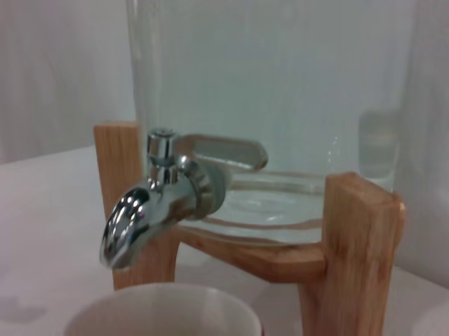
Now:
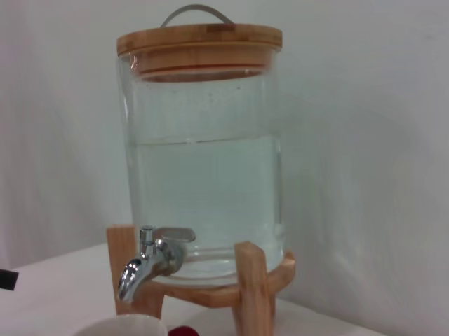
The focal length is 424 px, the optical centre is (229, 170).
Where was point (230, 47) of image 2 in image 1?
out of view
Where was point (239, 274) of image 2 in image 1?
[330, 229]
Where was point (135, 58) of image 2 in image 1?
out of view
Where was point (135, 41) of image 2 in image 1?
out of view
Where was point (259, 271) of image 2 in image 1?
[383, 236]
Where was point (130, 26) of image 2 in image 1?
out of view
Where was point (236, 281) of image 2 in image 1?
[318, 240]
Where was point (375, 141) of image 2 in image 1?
out of view
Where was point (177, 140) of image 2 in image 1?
out of view
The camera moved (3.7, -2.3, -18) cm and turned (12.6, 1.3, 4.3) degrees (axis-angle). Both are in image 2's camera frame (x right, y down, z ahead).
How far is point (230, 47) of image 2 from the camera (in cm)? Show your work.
Same point in image 1: out of view, so can't triangulate
Estimated depth ≈ 34.2 cm
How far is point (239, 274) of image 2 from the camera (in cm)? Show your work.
Same point in image 1: (330, 229)
Lens distortion: small
Without the rotation = (330, 229) rotated by (-12.6, -1.3, -4.3) degrees = (333, 320)
Shift in x = 333 − 239 = 94 px
Pixels from centre = 333 − 229 = 104 px
Depth = (focal length × move right − pixels from centre × move ahead) ÷ shift = (424 × 3.7 − 104 × (-18)) ÷ 94 = (1568.8 − (-1872)) ÷ 94 = 3440.8 ÷ 94 = 36.6 cm
